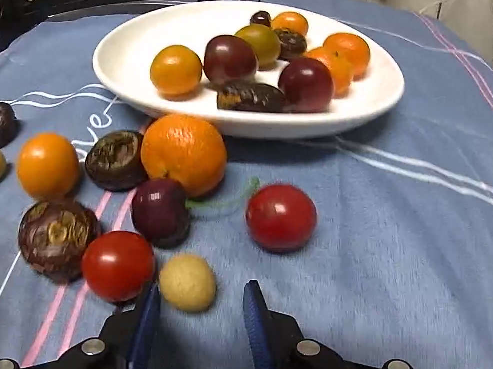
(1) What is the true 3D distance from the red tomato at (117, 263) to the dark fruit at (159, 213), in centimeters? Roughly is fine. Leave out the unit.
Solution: 3
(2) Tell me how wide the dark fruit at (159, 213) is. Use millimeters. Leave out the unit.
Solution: 25
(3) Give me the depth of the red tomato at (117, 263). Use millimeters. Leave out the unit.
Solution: 115
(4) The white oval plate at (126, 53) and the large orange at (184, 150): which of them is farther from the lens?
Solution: white oval plate
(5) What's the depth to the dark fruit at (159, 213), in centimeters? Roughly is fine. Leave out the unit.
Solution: 13
